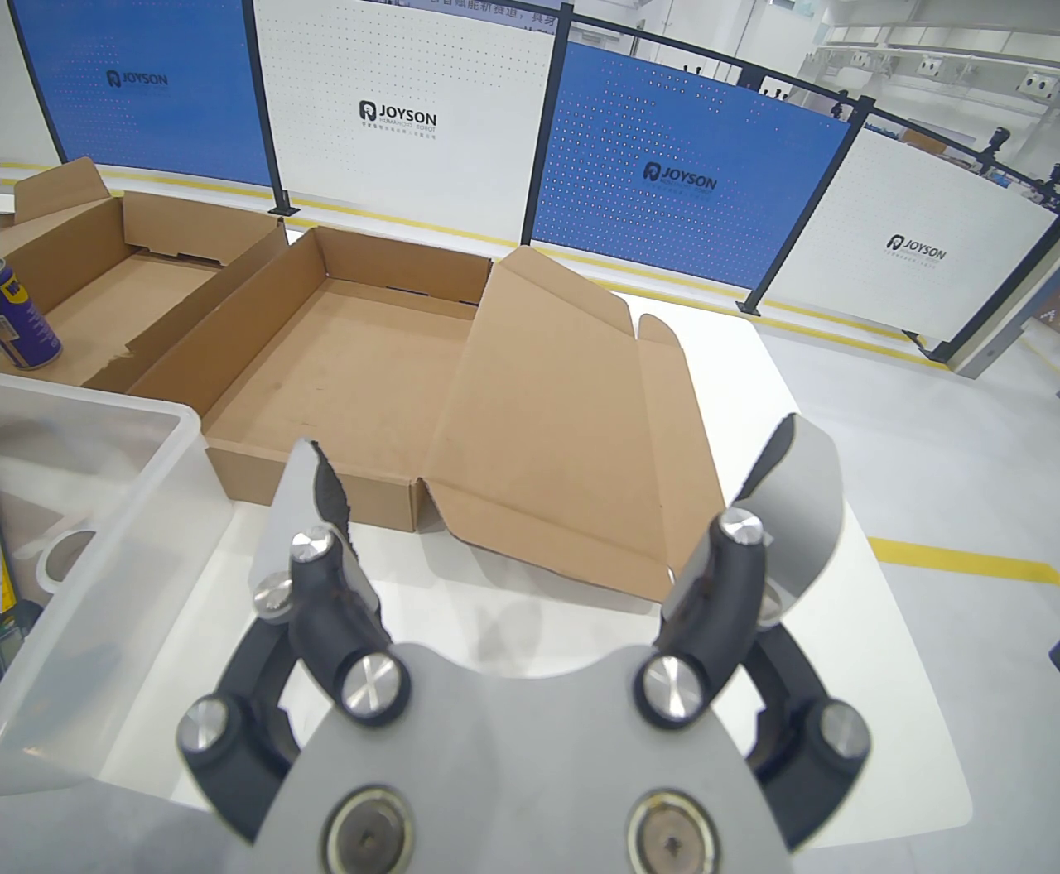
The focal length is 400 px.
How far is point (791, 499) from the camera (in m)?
0.083
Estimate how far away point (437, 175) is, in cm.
213.9
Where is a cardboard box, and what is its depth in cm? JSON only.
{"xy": [550, 429], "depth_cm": 33.6}
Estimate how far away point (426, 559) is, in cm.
28.5
